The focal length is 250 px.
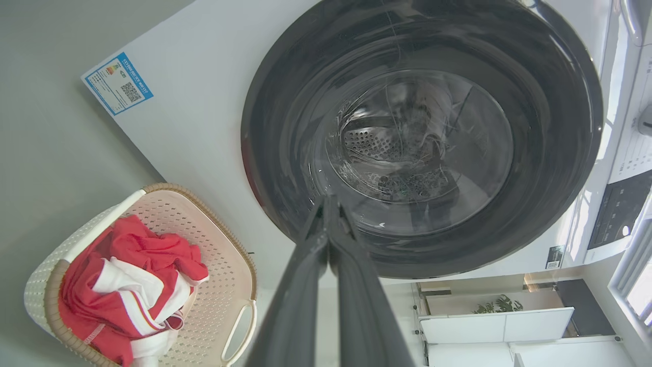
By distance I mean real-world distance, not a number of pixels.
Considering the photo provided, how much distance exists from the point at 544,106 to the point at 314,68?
0.904 feet

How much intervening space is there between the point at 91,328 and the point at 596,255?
0.844 m

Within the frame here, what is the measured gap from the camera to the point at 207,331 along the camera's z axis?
47.9 cm

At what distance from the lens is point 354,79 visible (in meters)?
0.320

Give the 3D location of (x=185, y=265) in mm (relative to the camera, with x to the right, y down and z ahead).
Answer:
(-258, 131, 444)

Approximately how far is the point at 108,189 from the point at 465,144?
2.005 ft

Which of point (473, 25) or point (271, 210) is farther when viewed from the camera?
point (271, 210)

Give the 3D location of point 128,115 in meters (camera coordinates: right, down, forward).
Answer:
(-0.334, -0.131, 0.404)

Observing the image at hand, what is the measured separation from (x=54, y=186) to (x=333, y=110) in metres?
0.450

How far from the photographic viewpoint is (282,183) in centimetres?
41.4

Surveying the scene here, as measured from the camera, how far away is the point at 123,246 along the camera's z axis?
14.80 inches

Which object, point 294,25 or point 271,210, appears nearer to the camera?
point 294,25

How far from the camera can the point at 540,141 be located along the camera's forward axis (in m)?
0.304

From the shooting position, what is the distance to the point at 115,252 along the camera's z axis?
0.366 metres

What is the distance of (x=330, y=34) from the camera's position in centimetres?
28.2

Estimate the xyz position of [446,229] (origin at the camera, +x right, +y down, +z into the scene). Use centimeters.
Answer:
(22.0, 6.6, 45.8)

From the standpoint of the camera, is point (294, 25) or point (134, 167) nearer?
point (294, 25)

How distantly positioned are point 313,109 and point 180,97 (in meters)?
0.206

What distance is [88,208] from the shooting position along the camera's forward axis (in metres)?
0.403

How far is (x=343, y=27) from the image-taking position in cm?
27.7

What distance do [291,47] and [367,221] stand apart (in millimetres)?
338
